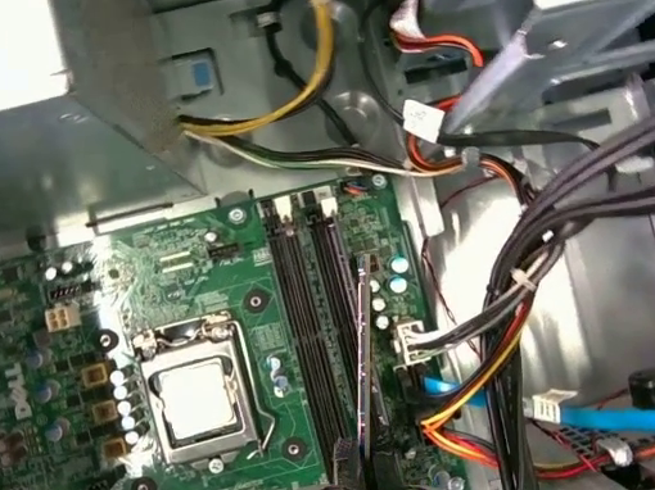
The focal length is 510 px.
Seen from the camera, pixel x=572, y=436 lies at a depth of 0.22 m.
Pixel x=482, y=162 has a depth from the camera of 0.23 m.
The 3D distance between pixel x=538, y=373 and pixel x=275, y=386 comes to 0.14 m.
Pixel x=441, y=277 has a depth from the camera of 0.27 m.
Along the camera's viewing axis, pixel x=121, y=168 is 0.18 m out.
